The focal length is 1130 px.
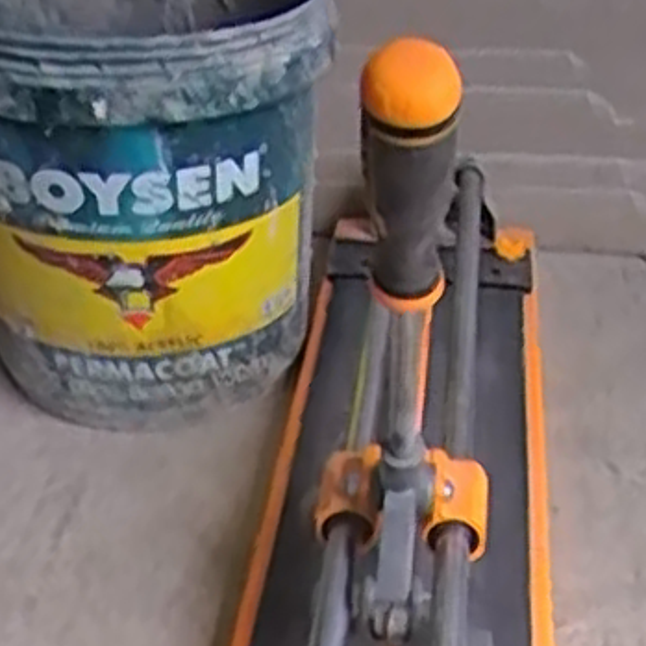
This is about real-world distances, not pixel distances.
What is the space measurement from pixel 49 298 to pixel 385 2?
1.311 ft

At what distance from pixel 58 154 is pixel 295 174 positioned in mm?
179

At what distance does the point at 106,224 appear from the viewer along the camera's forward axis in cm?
77.7

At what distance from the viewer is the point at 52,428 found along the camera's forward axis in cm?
90.6

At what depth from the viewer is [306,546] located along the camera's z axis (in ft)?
2.466

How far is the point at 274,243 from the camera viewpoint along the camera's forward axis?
843 millimetres

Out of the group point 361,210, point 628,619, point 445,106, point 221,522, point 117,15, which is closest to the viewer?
point 445,106

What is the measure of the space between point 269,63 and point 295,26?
2.8 cm

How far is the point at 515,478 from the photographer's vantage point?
801 millimetres

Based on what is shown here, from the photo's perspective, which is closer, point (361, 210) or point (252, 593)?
point (252, 593)

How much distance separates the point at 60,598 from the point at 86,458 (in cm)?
14.3

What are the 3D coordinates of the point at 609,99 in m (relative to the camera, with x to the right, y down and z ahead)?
(0.263, -0.205, 1.039)

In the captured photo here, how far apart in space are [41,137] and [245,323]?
0.685 feet

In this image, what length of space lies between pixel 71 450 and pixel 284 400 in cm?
17.0

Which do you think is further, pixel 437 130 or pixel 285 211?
pixel 285 211

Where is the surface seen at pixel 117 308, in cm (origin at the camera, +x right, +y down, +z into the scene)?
(-14.6, -1.0, 81.9)

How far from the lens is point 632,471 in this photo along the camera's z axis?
866 mm

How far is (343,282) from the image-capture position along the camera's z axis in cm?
100.8

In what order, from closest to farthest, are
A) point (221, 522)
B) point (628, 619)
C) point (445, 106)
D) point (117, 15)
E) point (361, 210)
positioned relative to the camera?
point (445, 106)
point (628, 619)
point (221, 522)
point (117, 15)
point (361, 210)

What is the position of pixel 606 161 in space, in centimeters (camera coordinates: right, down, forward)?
(27.8, -15.8, 110.9)

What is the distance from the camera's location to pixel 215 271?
0.816 meters

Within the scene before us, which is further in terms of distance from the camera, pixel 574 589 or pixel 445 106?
pixel 574 589

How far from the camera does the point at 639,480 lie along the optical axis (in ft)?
2.808
